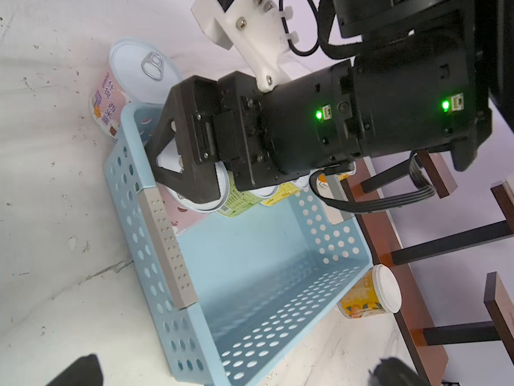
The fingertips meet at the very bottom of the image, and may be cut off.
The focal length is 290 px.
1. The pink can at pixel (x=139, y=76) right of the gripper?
nope
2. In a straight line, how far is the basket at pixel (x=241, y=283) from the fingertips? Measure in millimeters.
The fingertips are 235 millimeters from the basket at pixel (x=241, y=283).
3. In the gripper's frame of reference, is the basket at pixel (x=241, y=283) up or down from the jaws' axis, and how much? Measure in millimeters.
For the arm to point straight at the basket at pixel (x=241, y=283), its up/down shift in the tool frame is 130 millimeters down.
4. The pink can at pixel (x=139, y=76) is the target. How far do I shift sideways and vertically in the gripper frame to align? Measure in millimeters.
The sideways and vertical offset from the gripper's axis to the pink can at pixel (x=139, y=76) is 92 millimeters left and 73 millimeters up.
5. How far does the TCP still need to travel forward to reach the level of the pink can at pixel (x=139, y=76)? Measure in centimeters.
22.0 centimeters from the fingertips.
